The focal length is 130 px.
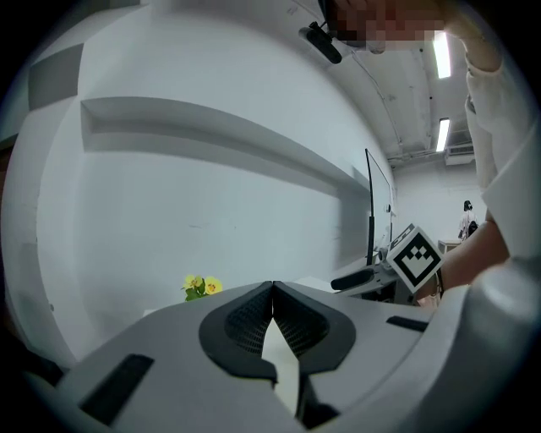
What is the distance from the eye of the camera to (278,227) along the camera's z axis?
2.343 feet

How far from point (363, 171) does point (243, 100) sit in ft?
4.604

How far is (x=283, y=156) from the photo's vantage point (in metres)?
0.745

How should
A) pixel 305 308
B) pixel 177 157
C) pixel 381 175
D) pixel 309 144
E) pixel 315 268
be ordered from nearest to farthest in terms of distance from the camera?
pixel 305 308
pixel 177 157
pixel 309 144
pixel 315 268
pixel 381 175

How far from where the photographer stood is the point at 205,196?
51.2 cm

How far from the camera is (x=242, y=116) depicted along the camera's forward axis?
43.9 centimetres

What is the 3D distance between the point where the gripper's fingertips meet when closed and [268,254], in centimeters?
58.3

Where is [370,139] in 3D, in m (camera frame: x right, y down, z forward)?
(1.818, -1.394, 1.750)

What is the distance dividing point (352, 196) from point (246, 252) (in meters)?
1.340

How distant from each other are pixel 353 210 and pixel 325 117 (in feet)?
3.303

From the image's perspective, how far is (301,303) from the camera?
0.072 metres

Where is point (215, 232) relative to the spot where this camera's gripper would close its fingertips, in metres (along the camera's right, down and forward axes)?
(-0.248, 0.019, 0.422)

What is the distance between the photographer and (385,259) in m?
0.174

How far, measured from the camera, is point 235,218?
58.2 cm

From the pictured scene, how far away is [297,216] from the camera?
31.57 inches

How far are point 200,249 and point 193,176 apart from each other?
31.6 centimetres

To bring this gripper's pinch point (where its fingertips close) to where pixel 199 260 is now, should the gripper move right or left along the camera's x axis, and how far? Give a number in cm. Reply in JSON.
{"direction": "left", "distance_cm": 30.9}

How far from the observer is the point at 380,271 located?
0.564 ft

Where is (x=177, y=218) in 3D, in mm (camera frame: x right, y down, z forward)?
(-374, 12, 448)

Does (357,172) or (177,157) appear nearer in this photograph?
(177,157)

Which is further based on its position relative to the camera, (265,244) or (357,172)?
(357,172)

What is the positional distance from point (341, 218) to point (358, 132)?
1277mm

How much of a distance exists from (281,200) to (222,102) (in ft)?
1.853

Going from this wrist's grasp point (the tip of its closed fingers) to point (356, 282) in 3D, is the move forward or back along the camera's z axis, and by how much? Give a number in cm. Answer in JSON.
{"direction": "forward", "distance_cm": 11.2}

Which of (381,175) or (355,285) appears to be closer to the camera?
(355,285)

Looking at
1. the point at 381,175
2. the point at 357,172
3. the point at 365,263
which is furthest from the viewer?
the point at 365,263

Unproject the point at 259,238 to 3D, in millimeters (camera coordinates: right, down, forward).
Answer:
(-59, 120, 645)
